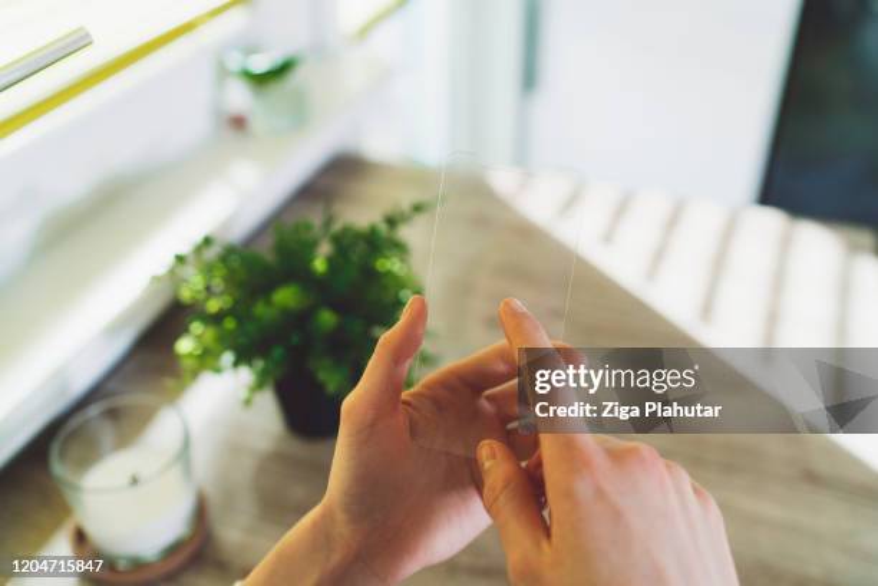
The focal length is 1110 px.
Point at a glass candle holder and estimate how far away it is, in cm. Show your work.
Location: (128, 477)
Edges: (105, 400), (151, 562)
Apparent size = √((151 − 105)² + (562 − 400)²) = 168 px
True size ≈ 10.0 cm
Distance from the camera = focal length × true size / apparent size = 1110 × 10.0 / 168 = 66.1 cm
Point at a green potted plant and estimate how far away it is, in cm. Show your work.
Location: (296, 309)
Edges: (175, 352), (411, 269)
Apparent size = √((411 − 175)² + (352 − 269)²) = 250 px
True size ≈ 15.5 cm
Distance from the camera = focal length × true size / apparent size = 1110 × 15.5 / 250 = 68.8 cm
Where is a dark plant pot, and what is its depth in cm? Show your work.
Location: (307, 405)
Edges: (284, 375), (332, 435)
Apparent size = √((332 − 284)² + (435 − 375)²) = 77 px
True size ≈ 5.0 cm
Distance from the camera = focal length × true size / apparent size = 1110 × 5.0 / 77 = 72.1 cm
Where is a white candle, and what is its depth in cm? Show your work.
Location: (137, 503)
Edges: (81, 522), (191, 483)
Apparent size = √((191 − 81)² + (522 − 483)²) = 117 px
True size ≈ 6.8 cm
Distance from the camera = focal length × true size / apparent size = 1110 × 6.8 / 117 = 64.5 cm
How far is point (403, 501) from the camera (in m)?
0.584
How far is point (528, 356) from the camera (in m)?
0.549
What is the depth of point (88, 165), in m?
0.784
